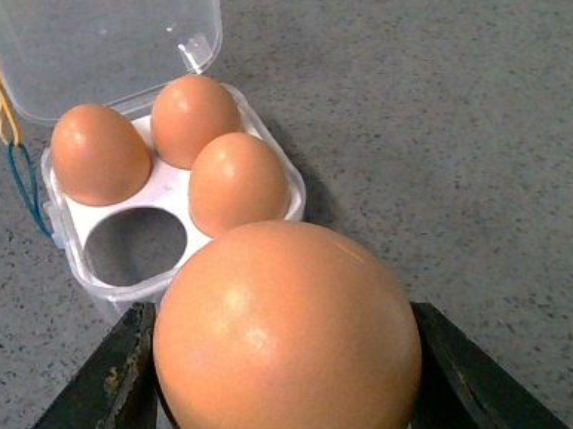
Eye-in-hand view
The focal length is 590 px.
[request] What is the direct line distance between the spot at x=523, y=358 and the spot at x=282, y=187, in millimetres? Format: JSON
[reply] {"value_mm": 112}
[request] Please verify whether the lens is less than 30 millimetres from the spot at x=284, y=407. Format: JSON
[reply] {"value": false}
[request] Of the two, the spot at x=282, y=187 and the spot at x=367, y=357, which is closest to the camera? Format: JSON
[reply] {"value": "spot at x=367, y=357"}
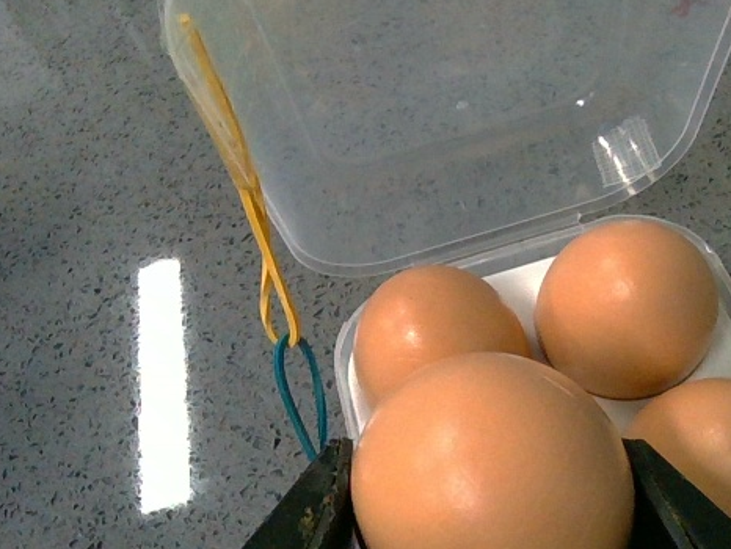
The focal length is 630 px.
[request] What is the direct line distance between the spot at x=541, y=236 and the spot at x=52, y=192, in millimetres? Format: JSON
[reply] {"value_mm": 221}
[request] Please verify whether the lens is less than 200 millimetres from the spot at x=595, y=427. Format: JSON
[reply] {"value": true}
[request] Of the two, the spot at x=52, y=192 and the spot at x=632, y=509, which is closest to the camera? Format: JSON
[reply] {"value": "spot at x=632, y=509"}
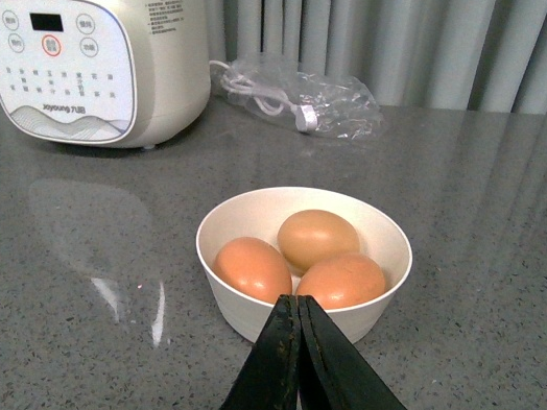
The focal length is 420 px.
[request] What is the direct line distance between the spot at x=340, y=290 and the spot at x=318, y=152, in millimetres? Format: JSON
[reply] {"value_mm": 281}
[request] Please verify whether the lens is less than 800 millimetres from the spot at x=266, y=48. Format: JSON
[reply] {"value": true}
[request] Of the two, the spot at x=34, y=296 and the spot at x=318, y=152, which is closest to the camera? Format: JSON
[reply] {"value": "spot at x=34, y=296"}
